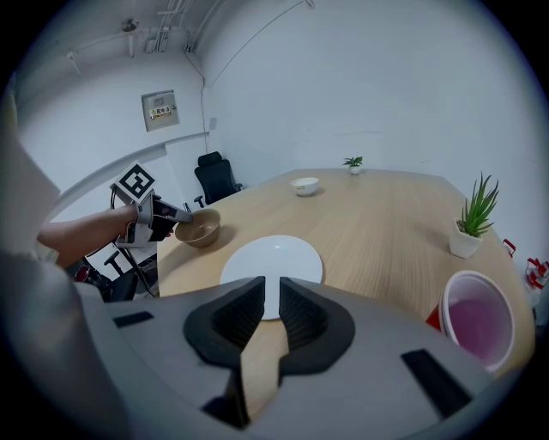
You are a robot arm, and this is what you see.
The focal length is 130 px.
> Tell me the distance between the camera and the spot at 278,209.
a: 396 millimetres b: 262 millimetres
a: 396 millimetres
> Tell me the distance between the camera and the spot at 351,161.
a: 1760 millimetres b: 582 millimetres c: 1012 millimetres d: 3060 millimetres
b: 582 millimetres
> Tell me the distance between the camera and the spot at 377,294.
a: 419 millimetres b: 222 millimetres c: 117 millimetres d: 793 millimetres
c: 117 millimetres
> Tell me the distance between the camera and the spot at 313,208.
a: 231 millimetres b: 354 millimetres
b: 354 millimetres
> Tell me the distance between the camera and the spot at 273,125.
a: 366 millimetres b: 1026 millimetres c: 613 millimetres d: 218 millimetres
b: 1026 millimetres
> Tell me the distance between the camera and the spot at 371,288.
a: 127 millimetres b: 70 millimetres
a: 127 millimetres
> Let me know the depth of the spot at 378,274.
a: 139 millimetres b: 67 millimetres
a: 139 millimetres
